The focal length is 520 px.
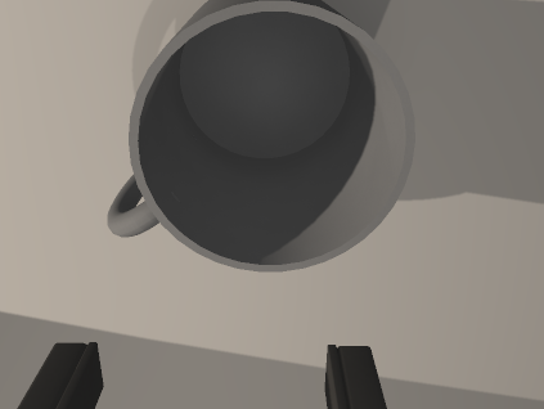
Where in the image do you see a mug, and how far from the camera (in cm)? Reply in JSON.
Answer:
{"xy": [266, 133], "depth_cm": 27.4}

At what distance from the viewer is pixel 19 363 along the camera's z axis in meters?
0.34

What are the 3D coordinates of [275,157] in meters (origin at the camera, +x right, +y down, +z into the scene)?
(0.002, -0.025, 0.280)

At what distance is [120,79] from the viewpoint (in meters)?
0.26

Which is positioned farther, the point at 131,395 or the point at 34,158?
the point at 131,395

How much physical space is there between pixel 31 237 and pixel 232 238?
0.534ft

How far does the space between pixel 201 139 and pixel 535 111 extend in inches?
7.01

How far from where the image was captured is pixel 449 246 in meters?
0.31

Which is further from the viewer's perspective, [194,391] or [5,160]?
[194,391]

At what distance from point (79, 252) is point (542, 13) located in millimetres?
281

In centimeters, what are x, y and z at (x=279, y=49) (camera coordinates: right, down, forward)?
(0.4, -7.6, 25.5)

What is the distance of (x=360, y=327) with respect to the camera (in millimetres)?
339

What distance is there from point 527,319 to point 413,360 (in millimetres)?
78

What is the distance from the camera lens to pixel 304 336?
341mm

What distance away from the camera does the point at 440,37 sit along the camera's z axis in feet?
0.85

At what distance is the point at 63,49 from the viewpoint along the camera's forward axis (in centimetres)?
25.5

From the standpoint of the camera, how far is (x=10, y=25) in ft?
0.82

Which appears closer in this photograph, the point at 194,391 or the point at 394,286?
the point at 394,286
